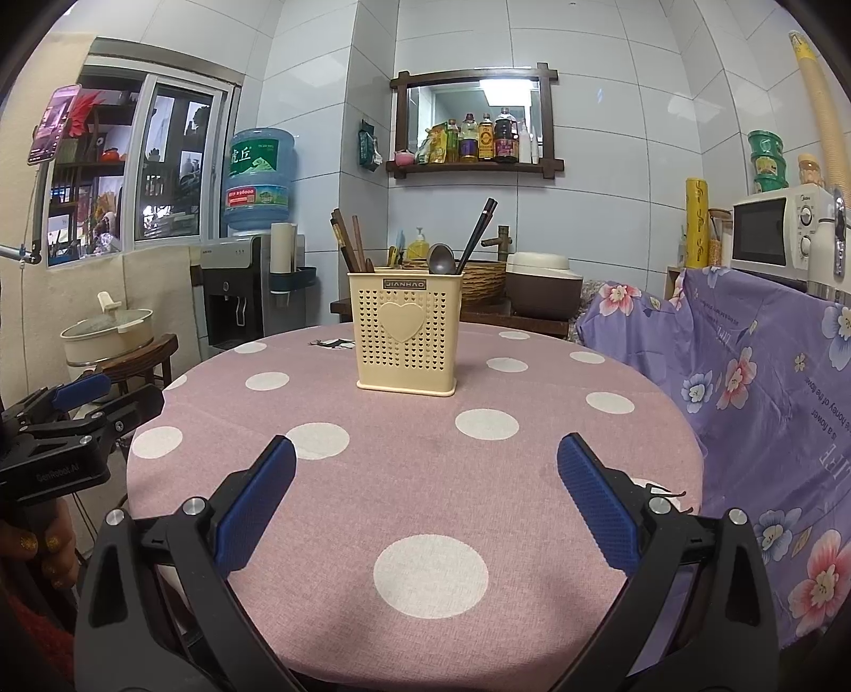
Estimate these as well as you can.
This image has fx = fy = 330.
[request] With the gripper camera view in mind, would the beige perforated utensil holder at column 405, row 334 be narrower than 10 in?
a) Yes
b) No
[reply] a
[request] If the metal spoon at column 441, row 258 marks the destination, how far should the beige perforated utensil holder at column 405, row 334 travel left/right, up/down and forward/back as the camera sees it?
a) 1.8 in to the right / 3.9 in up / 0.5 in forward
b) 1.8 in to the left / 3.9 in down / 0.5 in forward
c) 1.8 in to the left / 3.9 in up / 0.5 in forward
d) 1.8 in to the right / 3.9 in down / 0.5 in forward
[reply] a
